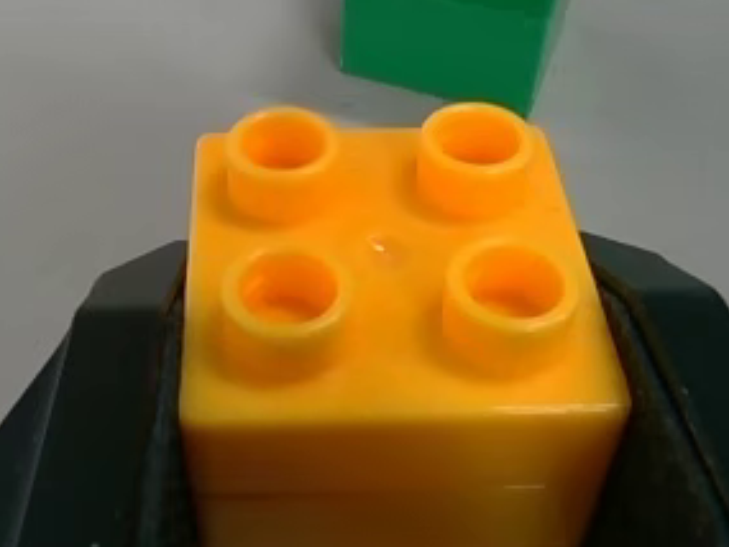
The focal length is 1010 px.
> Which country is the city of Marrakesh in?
Marrakesh is in Morocco.
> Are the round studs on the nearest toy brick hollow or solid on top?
Hollow
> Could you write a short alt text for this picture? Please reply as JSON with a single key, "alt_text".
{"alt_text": "Close-up of a yellow-orange toy brick with four hollow studs between dark gripper fingers, with a green block behind it on a grey surface."}
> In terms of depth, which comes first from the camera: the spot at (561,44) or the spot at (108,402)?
The spot at (108,402).
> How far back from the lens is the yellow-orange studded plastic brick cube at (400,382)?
7.3cm.
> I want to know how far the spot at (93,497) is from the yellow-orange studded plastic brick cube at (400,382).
2.3cm.
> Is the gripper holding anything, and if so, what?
Yes, it appears to be holding a yellow-orange toy brick between its dark fingers.
